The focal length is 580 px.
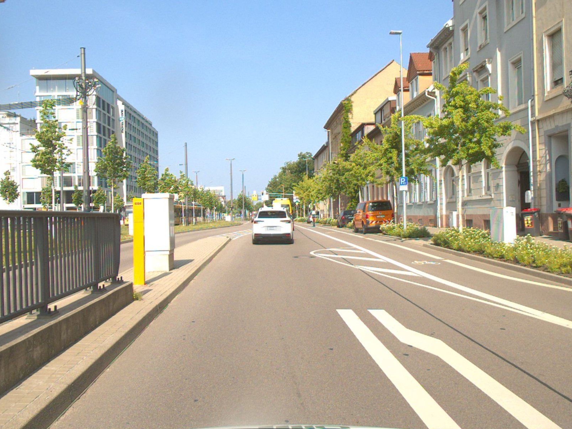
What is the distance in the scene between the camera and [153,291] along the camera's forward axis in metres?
10.4

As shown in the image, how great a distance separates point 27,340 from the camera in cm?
475

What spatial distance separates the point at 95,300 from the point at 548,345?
18.2 ft

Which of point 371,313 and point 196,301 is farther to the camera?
point 196,301

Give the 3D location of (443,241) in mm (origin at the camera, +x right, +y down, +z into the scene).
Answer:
(5922, 969, 21849)

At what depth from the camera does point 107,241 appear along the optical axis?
808cm

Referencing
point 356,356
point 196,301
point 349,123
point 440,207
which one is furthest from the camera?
point 349,123

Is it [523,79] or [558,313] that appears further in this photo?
[523,79]

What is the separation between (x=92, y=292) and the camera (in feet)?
24.4

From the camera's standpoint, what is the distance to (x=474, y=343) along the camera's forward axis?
707 centimetres

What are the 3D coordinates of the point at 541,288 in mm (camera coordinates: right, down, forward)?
(5235, 1444, 11972)

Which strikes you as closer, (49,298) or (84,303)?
(49,298)

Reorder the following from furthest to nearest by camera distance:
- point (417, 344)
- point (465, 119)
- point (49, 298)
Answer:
point (465, 119) > point (417, 344) > point (49, 298)

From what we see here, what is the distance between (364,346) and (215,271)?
27.9 ft

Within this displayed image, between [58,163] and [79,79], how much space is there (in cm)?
598

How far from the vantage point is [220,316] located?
28.5 ft

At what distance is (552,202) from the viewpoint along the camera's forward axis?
2294 centimetres

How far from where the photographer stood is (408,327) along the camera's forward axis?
26.1ft

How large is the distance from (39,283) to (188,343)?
201cm

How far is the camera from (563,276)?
13.1 meters

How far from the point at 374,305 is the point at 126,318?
4.24 meters

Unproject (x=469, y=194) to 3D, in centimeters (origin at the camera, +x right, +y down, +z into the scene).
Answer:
(1015, -105, 3216)

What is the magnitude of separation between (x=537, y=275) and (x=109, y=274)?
10.4 m
